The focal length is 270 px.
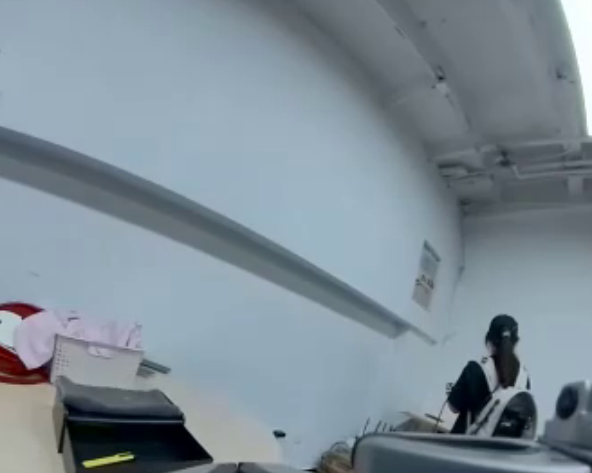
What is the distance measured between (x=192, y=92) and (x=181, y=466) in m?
1.386

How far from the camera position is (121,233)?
3.383 ft

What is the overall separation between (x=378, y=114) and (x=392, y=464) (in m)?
2.363

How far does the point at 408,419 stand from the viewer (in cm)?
229.0

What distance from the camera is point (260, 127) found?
1409 mm

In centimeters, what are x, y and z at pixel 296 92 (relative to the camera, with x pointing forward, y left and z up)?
(160.5, -2.8, 82.7)

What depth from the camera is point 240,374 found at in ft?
4.325

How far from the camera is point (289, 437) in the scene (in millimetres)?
1505

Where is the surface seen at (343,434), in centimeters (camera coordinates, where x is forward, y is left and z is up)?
(188.7, -48.0, -158.4)

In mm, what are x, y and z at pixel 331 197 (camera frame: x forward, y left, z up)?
(1685, -206, 228)

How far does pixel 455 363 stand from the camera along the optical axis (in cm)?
253.9

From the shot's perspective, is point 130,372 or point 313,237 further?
point 313,237

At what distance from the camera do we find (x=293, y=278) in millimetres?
1624

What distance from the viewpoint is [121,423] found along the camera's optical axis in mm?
323

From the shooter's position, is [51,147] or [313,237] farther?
[313,237]

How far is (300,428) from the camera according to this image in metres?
1.575

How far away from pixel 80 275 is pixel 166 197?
501 millimetres

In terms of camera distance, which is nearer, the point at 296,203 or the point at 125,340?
the point at 125,340

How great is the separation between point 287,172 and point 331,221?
0.387 meters

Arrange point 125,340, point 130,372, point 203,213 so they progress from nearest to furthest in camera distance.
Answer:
point 130,372 → point 125,340 → point 203,213

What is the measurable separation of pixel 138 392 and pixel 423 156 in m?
2.833

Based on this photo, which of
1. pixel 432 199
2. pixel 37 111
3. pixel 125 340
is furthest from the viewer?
pixel 432 199

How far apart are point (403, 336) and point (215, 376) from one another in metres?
1.930
